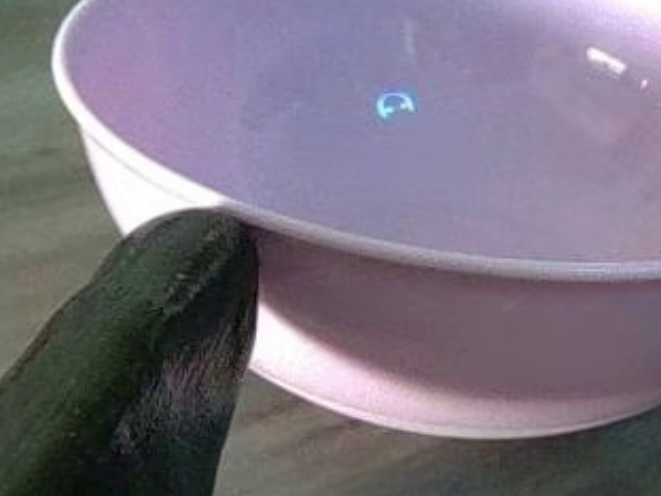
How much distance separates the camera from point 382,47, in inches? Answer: I'd estimate 7.8 inches.
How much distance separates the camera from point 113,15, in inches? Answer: I'd estimate 6.1 inches.
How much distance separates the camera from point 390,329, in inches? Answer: I'd estimate 4.1 inches.
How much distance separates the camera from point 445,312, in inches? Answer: I'd estimate 3.9 inches.
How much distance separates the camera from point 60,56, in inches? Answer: I'd estimate 5.3 inches.
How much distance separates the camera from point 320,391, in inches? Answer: I'd estimate 4.9 inches.
